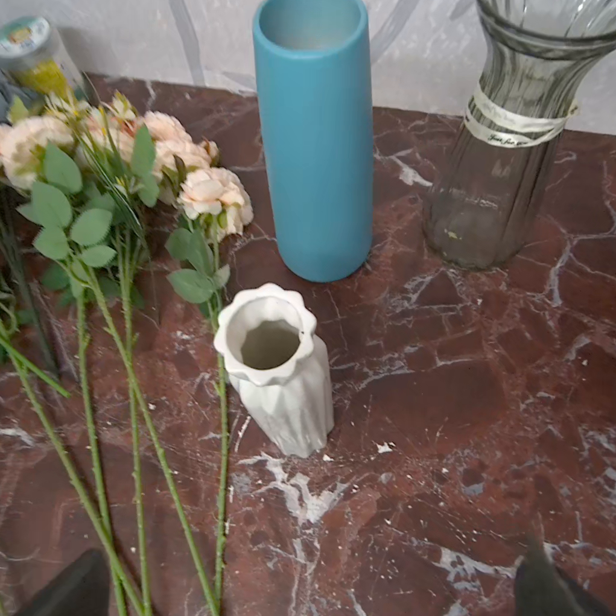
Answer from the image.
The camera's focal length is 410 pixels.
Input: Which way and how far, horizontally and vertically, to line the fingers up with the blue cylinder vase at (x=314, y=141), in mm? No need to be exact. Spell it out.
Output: right by one millimetre, up by seventy-five millimetres
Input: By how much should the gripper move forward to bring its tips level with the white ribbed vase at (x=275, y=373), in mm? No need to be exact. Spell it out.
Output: one hundred five millimetres
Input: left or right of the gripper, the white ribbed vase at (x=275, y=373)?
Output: left
